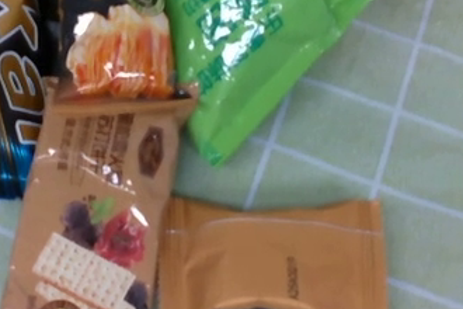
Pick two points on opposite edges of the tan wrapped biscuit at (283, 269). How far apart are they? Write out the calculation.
Actual size ≈ 8.5 cm
Opposite edges: (159, 268), (386, 271)
Apparent size = √((386 − 159)² + (271 − 268)²) = 227 px
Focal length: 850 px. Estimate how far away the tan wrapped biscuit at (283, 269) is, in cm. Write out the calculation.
Distance from the camera = focal length × actual size ÷ apparent size = 850 × 8.5 ÷ 227 = 31.8 cm
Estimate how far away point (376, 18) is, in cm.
39.2
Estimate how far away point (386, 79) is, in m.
0.377
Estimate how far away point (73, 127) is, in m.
0.320
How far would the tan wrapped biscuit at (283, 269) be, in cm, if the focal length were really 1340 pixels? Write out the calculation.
Distance from the camera = focal length × actual size ÷ apparent size = 1340 × 8.5 ÷ 227 = 50.2 cm
